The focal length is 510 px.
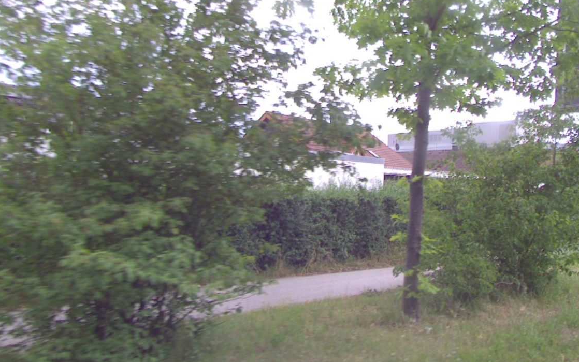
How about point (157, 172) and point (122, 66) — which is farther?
point (122, 66)

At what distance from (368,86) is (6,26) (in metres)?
3.68

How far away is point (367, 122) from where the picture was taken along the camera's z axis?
412 cm

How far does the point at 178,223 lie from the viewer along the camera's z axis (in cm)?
407

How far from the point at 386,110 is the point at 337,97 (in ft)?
10.5

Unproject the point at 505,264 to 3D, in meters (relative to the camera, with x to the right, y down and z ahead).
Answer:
(3.07, 1.14, 7.20)

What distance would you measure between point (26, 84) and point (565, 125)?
688cm

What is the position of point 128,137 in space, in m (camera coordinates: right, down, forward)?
(-1.18, -0.31, 3.83)

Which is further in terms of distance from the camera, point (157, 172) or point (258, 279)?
point (258, 279)

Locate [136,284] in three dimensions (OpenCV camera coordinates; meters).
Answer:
(-2.68, 1.76, 9.06)

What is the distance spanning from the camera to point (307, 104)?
3842mm

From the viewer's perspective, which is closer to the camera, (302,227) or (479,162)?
(479,162)

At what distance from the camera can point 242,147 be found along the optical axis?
12.9 ft

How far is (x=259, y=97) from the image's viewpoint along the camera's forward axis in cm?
363

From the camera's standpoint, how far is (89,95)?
3.65 m

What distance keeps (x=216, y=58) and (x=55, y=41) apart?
0.93 m

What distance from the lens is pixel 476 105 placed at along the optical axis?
6.57m

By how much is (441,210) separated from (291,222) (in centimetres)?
419

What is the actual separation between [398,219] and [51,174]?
12.2 ft

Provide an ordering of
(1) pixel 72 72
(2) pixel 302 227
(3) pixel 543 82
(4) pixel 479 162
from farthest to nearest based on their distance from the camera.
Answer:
1. (2) pixel 302 227
2. (4) pixel 479 162
3. (3) pixel 543 82
4. (1) pixel 72 72

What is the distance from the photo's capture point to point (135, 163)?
3.76 metres

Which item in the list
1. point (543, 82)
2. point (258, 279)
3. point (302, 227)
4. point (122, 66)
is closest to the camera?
point (122, 66)

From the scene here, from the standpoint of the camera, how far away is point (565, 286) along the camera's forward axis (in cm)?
760
